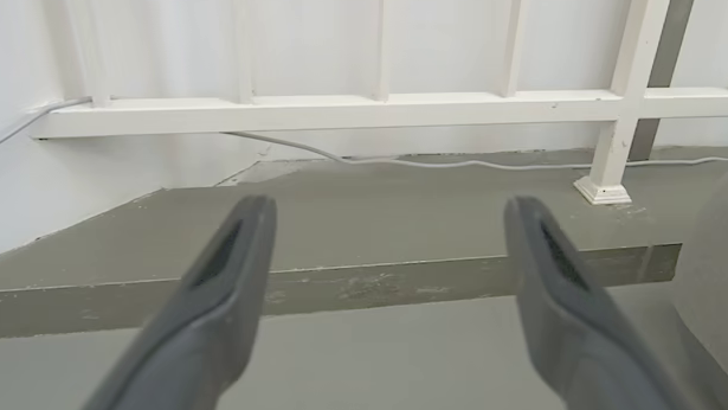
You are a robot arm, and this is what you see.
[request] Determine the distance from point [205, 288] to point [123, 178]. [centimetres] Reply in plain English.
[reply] I'd say 89.5cm.
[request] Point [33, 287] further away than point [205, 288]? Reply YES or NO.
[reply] YES
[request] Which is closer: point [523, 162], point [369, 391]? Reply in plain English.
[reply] The closer one is point [369, 391].
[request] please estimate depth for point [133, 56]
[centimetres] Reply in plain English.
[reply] Roughly 84.0cm from the viewpoint.
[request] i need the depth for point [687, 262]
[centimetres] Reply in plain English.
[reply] It's roughly 67.0cm from the lens.
